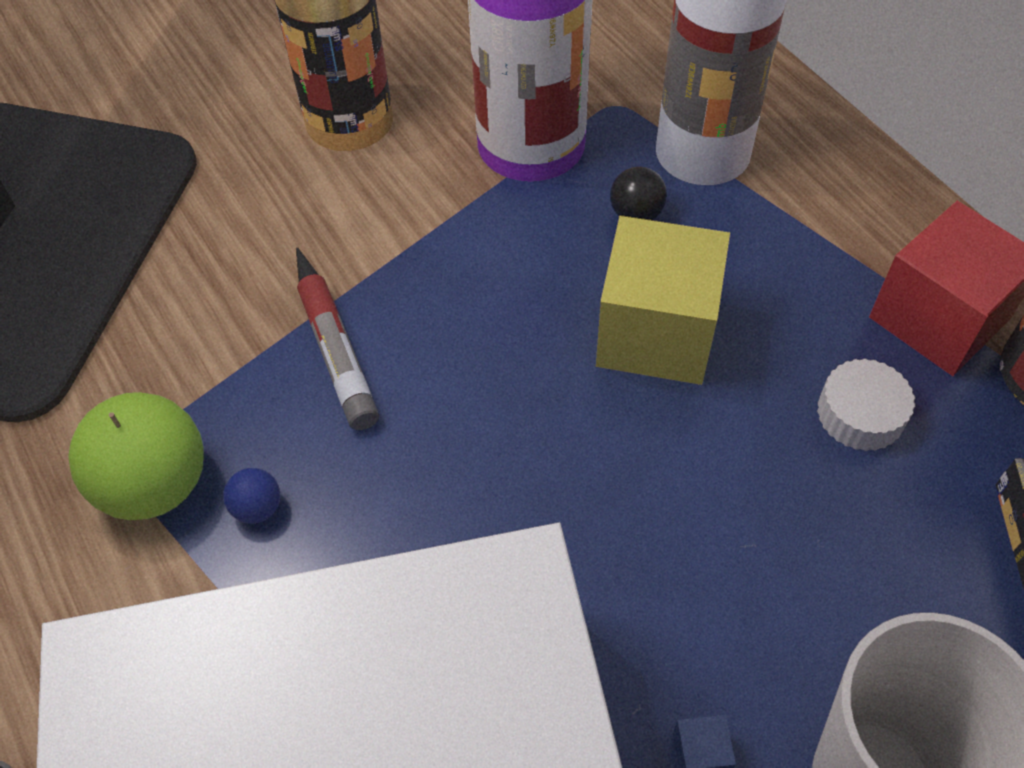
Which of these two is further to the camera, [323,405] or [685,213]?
[685,213]

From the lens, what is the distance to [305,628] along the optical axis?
1.395ft

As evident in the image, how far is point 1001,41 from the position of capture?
77.44 inches

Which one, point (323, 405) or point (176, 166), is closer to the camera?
point (323, 405)

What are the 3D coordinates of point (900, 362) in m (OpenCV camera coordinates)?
(0.214, -0.012, 0.594)

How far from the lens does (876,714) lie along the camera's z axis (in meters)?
0.47

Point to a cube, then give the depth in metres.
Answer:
[952,287], 0.551 metres

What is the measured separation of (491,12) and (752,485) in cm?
28.5

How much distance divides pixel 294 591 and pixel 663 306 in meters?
0.23

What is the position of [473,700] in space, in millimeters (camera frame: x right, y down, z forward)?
(-15, 120, 408)

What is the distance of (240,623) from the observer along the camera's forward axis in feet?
1.40

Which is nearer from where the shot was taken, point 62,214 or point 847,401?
point 847,401

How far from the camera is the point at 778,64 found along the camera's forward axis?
0.73m

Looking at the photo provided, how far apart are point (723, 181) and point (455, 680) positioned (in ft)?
1.25

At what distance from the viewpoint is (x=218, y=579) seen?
1.745 ft

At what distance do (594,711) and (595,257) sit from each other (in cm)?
30.7

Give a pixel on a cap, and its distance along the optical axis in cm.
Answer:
[865,404], 55.8 cm

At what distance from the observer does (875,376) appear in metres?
0.57

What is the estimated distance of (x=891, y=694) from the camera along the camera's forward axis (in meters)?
0.46
